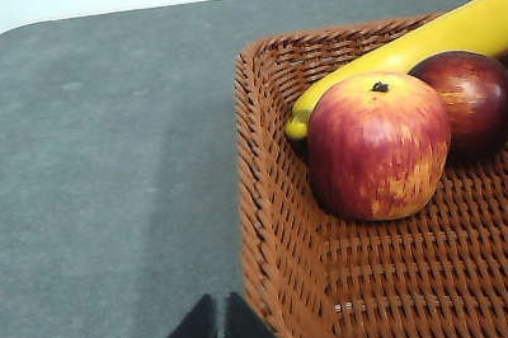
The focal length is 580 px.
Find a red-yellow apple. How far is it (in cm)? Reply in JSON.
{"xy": [380, 136], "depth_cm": 26.6}
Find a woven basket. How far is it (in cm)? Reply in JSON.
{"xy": [470, 310], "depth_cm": 24.9}
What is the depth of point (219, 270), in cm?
30.0
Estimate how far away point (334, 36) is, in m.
0.399
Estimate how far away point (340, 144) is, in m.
0.275
